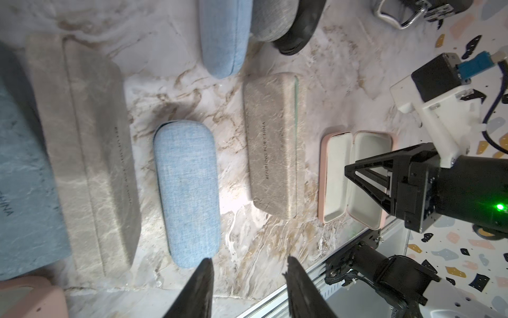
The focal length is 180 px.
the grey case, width 7 centimetres
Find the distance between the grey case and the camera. Roughly 21 centimetres from the viewpoint.
